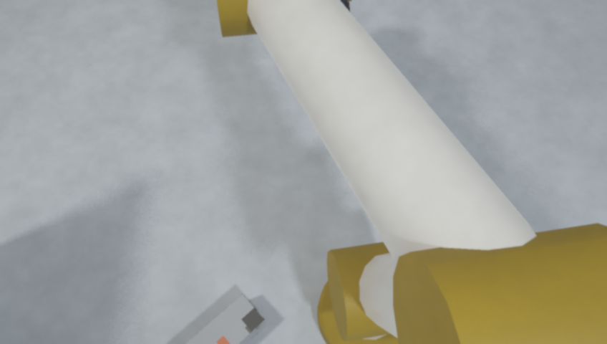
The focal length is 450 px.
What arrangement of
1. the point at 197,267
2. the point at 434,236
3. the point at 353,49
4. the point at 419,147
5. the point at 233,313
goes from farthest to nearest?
the point at 197,267, the point at 233,313, the point at 353,49, the point at 419,147, the point at 434,236

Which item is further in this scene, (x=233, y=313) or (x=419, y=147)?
(x=233, y=313)

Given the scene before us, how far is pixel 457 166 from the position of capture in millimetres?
247

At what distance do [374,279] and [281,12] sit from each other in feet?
0.769

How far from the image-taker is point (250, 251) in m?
0.641

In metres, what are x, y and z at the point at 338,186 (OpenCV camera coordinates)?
(0.053, 0.023, 0.698)

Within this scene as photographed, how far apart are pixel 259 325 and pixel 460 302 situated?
41.1 cm

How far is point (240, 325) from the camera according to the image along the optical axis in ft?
1.810

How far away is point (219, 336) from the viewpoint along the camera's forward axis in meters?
0.544

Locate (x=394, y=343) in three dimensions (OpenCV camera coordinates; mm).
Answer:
(111, 209, 552)

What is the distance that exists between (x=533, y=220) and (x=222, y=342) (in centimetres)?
48.3

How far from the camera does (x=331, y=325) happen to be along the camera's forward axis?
1.837 feet

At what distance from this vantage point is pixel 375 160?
265mm

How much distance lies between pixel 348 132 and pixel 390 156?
3.5 centimetres

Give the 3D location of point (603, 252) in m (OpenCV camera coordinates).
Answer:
(0.138, 0.037, 0.208)

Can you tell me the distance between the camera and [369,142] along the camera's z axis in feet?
0.885

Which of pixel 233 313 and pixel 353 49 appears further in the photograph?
pixel 233 313

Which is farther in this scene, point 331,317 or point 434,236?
point 331,317

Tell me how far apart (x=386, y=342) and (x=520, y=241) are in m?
0.375

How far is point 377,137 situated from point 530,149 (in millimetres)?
583

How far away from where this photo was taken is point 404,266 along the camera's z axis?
239mm

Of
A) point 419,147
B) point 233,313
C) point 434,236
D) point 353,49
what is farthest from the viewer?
point 233,313

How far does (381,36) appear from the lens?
0.866 metres
